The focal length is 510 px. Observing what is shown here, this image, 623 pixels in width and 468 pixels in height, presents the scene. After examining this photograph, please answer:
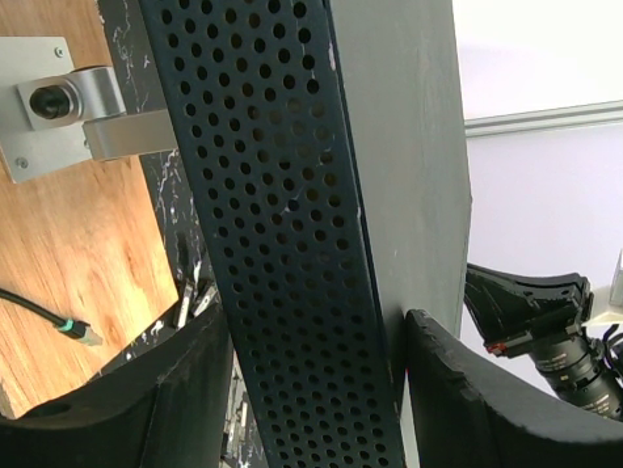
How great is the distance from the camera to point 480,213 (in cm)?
98.9

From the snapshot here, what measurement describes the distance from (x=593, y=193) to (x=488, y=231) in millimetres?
201

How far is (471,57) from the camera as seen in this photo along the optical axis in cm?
94.8

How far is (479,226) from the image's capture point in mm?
985

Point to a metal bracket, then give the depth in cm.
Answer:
[51, 104], 36.6 cm

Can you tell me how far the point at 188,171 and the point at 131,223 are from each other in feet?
1.33

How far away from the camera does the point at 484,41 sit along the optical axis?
935 mm

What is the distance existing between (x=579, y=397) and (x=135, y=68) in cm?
55.2

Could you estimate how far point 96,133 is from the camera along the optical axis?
0.38 m

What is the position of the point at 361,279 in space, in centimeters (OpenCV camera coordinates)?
(1.1, 1.1, 11.7)

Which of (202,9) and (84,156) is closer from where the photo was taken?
(202,9)

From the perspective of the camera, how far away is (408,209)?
0.17 meters

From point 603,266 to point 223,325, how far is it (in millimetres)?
975

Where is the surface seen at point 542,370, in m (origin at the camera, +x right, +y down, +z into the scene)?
(0.224, 0.132, 0.482)

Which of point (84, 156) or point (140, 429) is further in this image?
point (84, 156)

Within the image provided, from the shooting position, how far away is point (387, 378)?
126mm

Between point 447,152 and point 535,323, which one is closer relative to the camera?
point 447,152

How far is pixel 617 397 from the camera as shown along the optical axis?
0.47 metres
